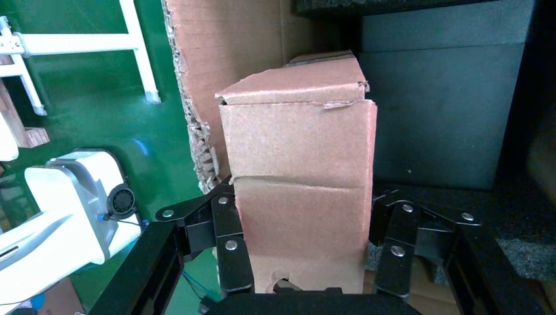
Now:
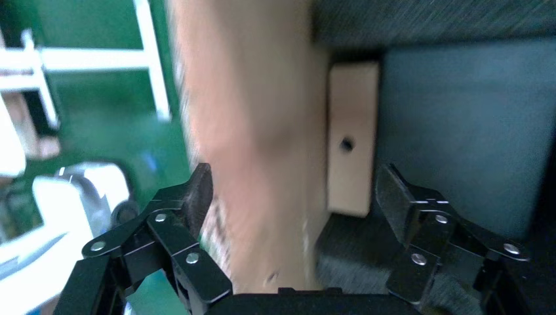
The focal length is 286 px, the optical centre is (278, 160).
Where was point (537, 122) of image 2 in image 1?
[499, 79]
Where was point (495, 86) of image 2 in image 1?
[461, 46]
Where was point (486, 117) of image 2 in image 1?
[454, 77]
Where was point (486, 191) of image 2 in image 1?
[456, 146]
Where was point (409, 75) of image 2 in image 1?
[384, 40]
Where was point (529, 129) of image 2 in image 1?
[492, 86]
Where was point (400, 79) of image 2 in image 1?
[376, 44]
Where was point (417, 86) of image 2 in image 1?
[391, 50]
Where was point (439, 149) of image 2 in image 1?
[414, 109]
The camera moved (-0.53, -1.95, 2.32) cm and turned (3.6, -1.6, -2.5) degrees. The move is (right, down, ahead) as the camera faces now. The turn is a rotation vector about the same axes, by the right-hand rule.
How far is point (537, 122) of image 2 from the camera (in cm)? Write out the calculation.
Match in image 1: (499, 79)
Lens distortion: small
With the camera's turn undone = (499, 79) rotated by (-3.6, 1.6, 2.5) degrees = (512, 106)
Parallax in x = 512 - 537 = -25 px
Pixels from centre = 512 - 278 = 234 px
Depth = (focal length * move right - pixels from centre * move ahead) / parallax = (286 * (-0.53) - 234 * 2.32) / (-25) = (-151.58 - 542.88) / (-25) = -694.46 / (-25) = 27.8 cm
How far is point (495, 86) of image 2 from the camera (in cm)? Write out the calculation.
Match in image 1: (461, 46)
Lens distortion: small
With the camera's turn undone = (461, 46) rotated by (-3.6, 1.6, 2.5) degrees = (473, 73)
Parallax in x = 473 - 495 = -22 px
Pixels from centre = 473 - 278 = 195 px
Depth = (focal length * move right - pixels from centre * move ahead) / parallax = (286 * (-0.53) - 195 * 2.32) / (-22) = (-151.58 - 452.4) / (-22) = -603.98 / (-22) = 27.5 cm
